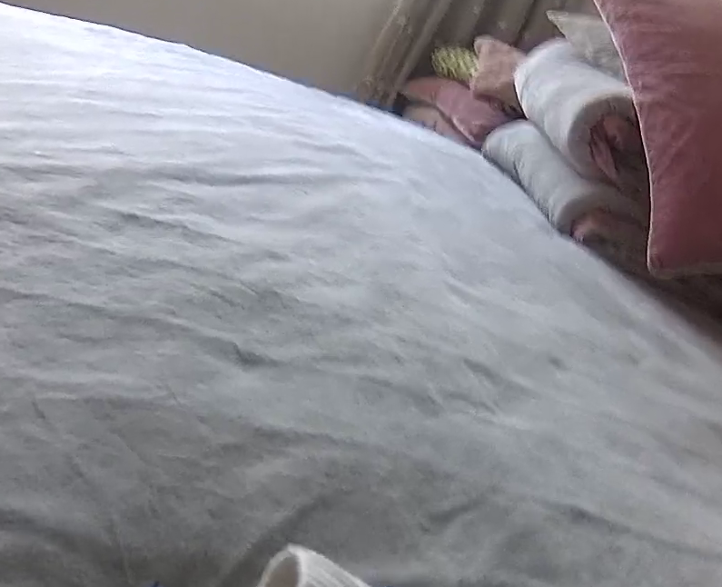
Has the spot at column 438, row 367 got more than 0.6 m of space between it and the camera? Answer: Nope
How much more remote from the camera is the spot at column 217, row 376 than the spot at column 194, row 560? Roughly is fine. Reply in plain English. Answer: Something like 0.08 m.
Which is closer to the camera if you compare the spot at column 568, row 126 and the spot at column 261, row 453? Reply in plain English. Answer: The spot at column 261, row 453 sits closer.
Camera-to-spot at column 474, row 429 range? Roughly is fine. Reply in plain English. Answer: Somewhere near 0.30 m.
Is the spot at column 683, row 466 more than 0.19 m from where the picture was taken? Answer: Yep
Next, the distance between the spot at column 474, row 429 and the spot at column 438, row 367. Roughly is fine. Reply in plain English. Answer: approx 0.05 m
